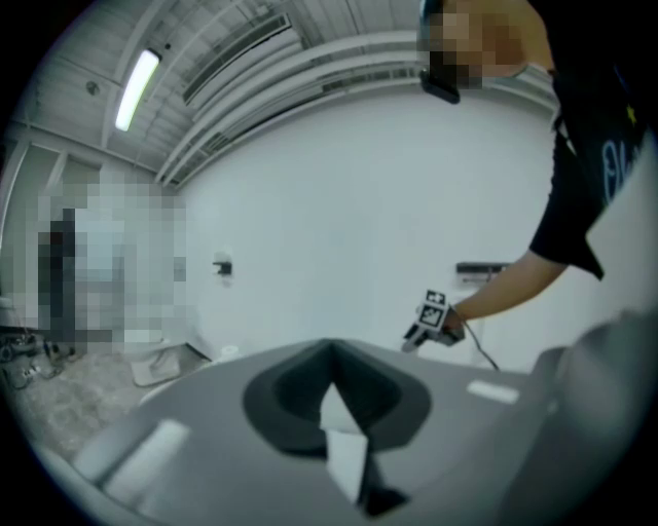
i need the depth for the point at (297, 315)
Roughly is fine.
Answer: It's 93 cm away.
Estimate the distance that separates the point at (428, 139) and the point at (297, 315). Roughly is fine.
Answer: 143 cm
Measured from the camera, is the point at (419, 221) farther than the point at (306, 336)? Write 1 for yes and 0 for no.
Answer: 0
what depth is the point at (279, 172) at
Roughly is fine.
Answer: I'd estimate 111 cm.
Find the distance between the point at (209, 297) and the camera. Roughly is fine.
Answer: Looks like 128 cm.
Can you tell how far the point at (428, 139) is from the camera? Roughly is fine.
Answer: It's roughly 75 cm from the lens.
